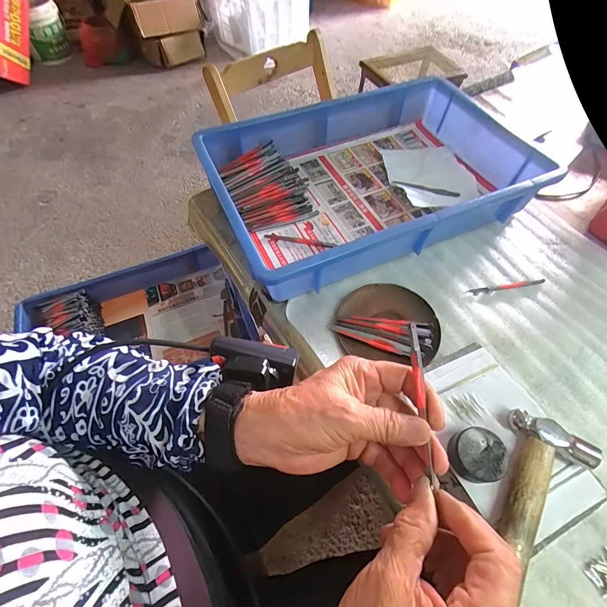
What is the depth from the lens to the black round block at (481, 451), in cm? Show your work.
Edges: (447, 453), (507, 453)
True span across the line of sight ≈ 4.7 cm
Span in pixels = 507 - 447 = 60 px
Focal length ≈ 320 px
Distance from the camera = focal length × true span / span in pixels = 320 × 4.7 / 60 = 25.1 cm
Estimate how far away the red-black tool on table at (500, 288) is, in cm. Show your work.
Edges: (465, 293), (545, 280)
True span across the line of sight ≈ 10.2 cm
Span in pixels = √((545 - 465)² + (293 - 280)²) = 81 px
Distance from the camera = focal length × true span / span in pixels = 320 × 10.2 / 81 = 40.3 cm
